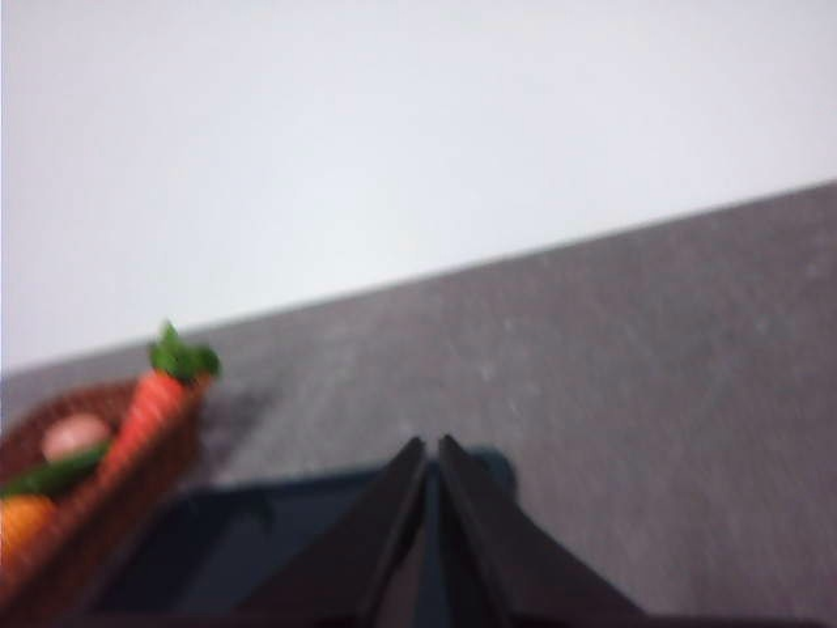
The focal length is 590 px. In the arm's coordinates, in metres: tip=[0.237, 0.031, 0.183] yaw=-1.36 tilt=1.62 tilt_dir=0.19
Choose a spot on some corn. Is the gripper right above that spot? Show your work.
Corn: pixel (21, 517)
Spot straight below the gripper: below the image
Error right in the image ≈ -0.345 m
Error up in the image ≈ 0.252 m
Image right, in the arm's axes = (cos(yaw), sin(yaw)) = (cos(-1.36), sin(-1.36)) = (0.209, -0.978)
Image up, in the arm's axes = (-sin(yaw), cos(yaw)) = (0.978, 0.209)
Move = error right × image right + error up × image up = -0.345 × (0.209, -0.978) + 0.252 × (0.978, 0.209) = (0.174, 0.390) m
Goal = tip + move = (0.237, 0.031) + (0.174, 0.390) = (0.411, 0.421) m
Distance to move = √(0.174² + 0.390²) = 0.427 m
Lined up (within 0.02 m)? 0.427 ≥ 0.02, so no
